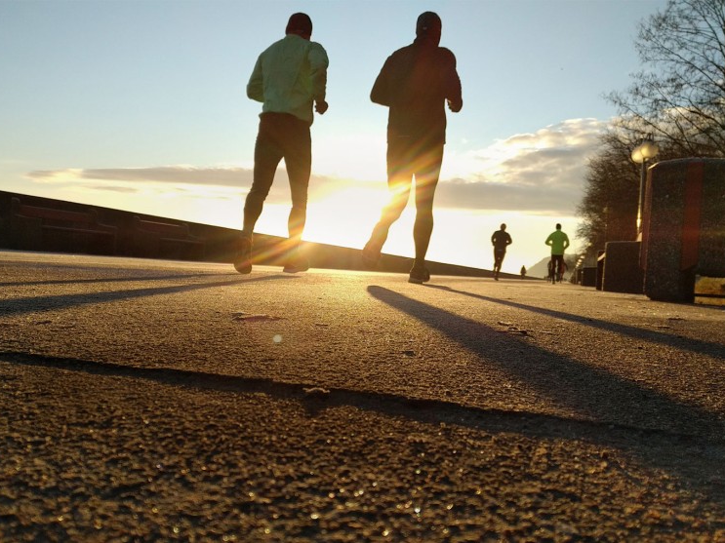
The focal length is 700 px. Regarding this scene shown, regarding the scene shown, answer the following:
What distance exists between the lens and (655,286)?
6168 mm

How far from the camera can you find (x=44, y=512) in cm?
81

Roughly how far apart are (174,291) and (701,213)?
182 inches

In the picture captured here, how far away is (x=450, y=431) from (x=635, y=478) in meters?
0.30

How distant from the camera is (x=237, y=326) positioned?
2.33 metres

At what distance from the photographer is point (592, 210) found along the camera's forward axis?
34918mm

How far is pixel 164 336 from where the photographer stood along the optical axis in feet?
6.53

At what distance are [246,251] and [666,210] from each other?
3843 millimetres

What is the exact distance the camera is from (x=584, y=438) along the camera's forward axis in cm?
124

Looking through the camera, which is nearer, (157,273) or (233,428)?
(233,428)

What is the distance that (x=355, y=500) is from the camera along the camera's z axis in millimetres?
905

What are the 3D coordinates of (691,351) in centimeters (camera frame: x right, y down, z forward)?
(108, 26, 235)

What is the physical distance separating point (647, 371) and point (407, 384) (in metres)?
0.76

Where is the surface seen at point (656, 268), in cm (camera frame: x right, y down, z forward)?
(254, -3, 619)

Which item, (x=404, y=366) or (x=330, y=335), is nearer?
(x=404, y=366)

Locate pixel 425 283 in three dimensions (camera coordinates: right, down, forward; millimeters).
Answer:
(617, 114, 6867)

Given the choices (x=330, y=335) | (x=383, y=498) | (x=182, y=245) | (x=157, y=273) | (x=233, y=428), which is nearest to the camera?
(x=383, y=498)

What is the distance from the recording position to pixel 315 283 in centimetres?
518

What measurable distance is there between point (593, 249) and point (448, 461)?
121 feet

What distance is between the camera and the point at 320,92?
6.49 m

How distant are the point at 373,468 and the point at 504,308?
284cm

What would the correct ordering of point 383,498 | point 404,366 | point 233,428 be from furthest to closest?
point 404,366, point 233,428, point 383,498

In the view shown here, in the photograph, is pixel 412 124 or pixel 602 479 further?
pixel 412 124
